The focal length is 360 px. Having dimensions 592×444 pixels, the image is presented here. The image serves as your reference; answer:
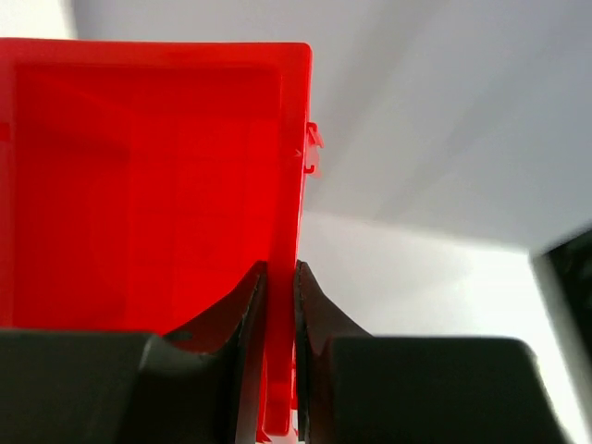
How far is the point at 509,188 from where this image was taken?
2.097ft

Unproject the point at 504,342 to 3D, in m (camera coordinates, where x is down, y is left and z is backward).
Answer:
(0.011, -0.020, -0.035)

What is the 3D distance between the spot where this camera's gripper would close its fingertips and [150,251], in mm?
96

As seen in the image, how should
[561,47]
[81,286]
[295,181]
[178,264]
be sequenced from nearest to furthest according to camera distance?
1. [295,181]
2. [81,286]
3. [178,264]
4. [561,47]

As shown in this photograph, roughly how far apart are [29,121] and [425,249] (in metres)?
0.759

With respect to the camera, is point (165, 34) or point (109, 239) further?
point (165, 34)

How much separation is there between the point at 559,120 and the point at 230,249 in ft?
1.759

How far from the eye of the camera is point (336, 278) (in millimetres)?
682

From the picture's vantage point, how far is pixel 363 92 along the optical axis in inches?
19.31

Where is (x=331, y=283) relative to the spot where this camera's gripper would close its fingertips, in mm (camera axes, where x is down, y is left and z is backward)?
(87, -72, -523)

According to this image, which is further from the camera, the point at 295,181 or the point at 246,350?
the point at 295,181

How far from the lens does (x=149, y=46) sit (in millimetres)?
124

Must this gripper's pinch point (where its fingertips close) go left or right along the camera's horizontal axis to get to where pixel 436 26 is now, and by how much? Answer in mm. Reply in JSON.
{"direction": "right", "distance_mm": 166}

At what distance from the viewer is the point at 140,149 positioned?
198 millimetres

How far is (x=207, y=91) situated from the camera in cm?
15.1

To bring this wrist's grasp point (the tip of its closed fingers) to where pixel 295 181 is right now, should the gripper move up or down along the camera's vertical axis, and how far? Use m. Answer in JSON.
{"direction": "up", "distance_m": 0.032}

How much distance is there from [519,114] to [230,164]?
47.9 centimetres

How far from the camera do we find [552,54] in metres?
0.427

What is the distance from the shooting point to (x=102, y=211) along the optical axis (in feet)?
0.613

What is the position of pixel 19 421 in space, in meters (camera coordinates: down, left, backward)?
(0.016, 0.023, -0.029)

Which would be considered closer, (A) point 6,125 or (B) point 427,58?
(A) point 6,125

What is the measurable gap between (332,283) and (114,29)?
0.507 metres

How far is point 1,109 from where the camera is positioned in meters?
0.130

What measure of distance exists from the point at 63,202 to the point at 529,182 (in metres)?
0.692

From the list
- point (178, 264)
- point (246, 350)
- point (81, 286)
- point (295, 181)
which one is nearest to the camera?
point (246, 350)

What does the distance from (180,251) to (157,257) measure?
0.014 meters

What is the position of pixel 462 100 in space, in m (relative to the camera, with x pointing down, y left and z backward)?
(-0.174, -0.226, -0.491)
